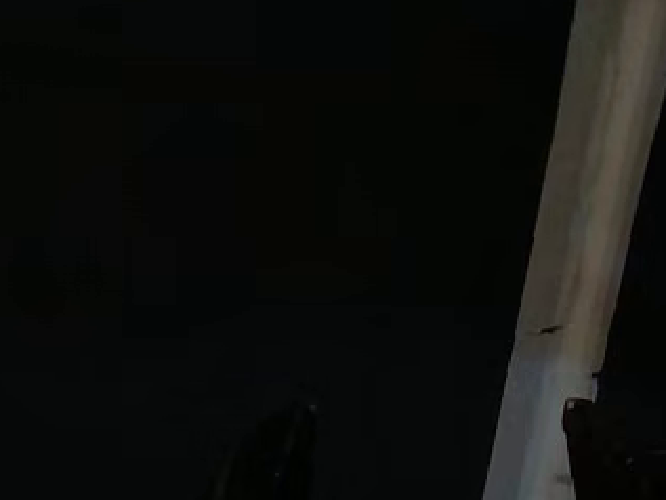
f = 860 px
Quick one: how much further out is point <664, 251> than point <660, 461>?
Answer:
Compared with point <660, 461>, point <664, 251> is farther from the lens by 50 cm.
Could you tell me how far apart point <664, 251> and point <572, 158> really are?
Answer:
A straight line from point <664, 251> to point <572, 158> would be 9 cm long.
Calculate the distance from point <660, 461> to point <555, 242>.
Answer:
The distance of point <660, 461> from point <555, 242> is about 54 cm.
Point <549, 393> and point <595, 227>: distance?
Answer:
The vector from point <549, 393> to point <595, 227> has a length of 12 cm.
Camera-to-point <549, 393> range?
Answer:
The camera sees point <549, 393> at a depth of 61 cm.
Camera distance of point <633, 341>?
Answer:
The scene depth at point <633, 341> is 59 cm.
